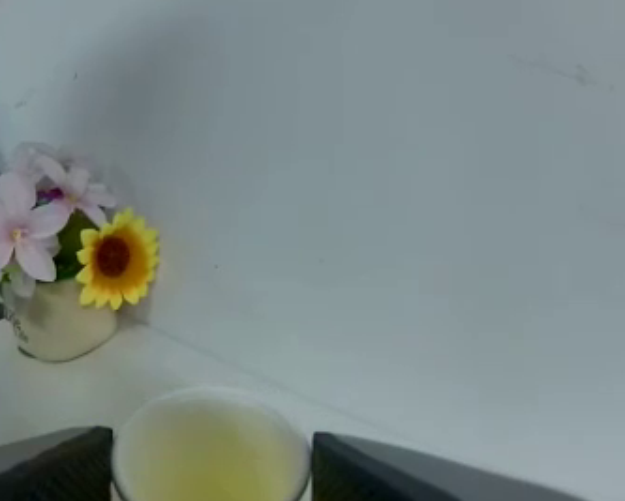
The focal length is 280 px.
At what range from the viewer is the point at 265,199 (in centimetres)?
20.4

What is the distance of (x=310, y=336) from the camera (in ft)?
0.699

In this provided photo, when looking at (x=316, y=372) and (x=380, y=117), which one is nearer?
(x=380, y=117)

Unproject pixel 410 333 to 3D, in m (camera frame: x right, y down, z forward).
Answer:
(0.067, 0.053, 0.193)

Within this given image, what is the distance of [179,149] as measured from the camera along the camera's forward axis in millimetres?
214

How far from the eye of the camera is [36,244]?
0.122 m

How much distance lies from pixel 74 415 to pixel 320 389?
19.5 centimetres

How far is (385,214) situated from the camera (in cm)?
18.5

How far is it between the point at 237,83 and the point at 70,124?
0.231 metres

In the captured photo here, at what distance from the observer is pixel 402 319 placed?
0.193 metres

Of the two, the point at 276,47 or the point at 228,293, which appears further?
the point at 228,293

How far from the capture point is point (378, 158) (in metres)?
0.180

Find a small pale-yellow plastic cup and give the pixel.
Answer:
(211, 471)

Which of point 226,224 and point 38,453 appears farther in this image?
point 226,224

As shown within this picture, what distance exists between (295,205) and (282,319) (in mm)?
87

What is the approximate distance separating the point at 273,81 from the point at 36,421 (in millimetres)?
299

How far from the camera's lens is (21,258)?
0.370 ft

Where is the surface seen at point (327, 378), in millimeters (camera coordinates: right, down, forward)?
(16, 99, 215)
